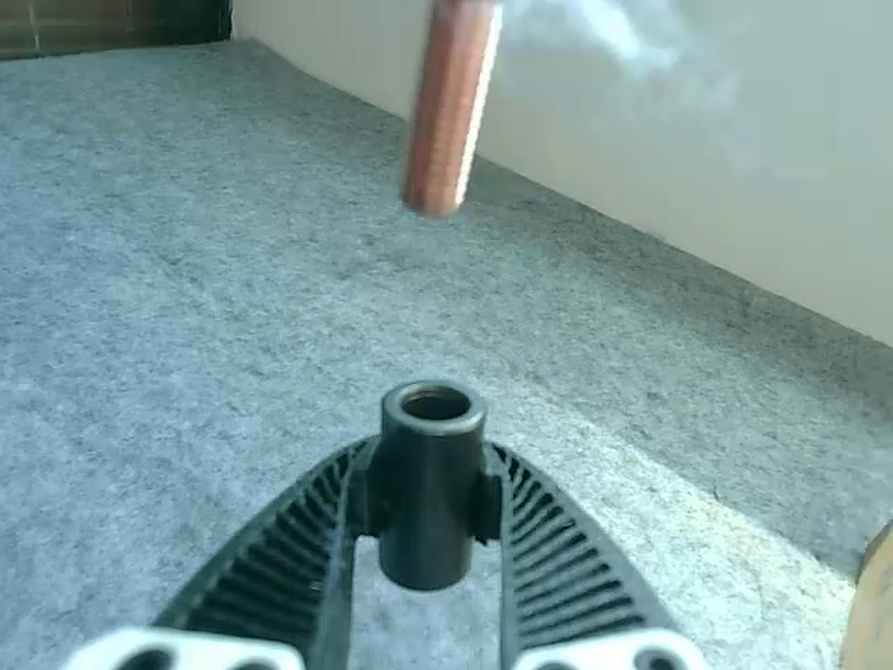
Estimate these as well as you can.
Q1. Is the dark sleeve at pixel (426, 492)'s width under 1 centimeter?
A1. no

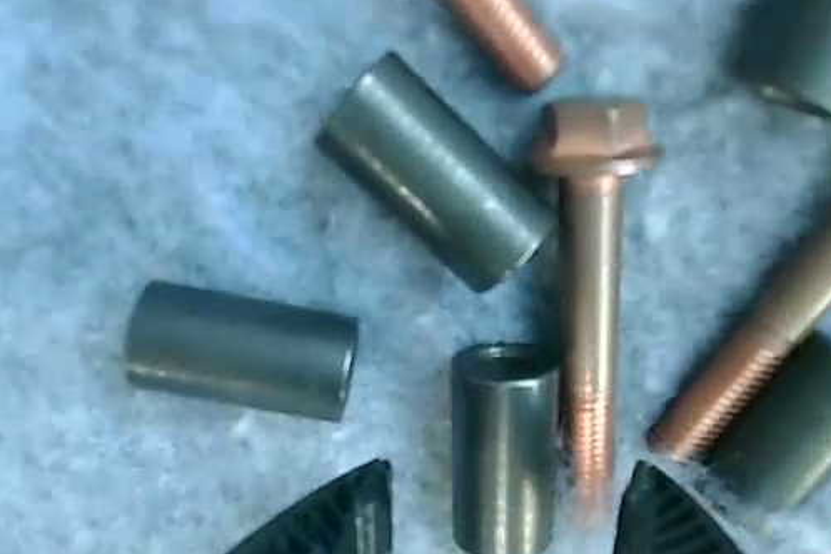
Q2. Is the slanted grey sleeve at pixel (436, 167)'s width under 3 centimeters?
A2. yes

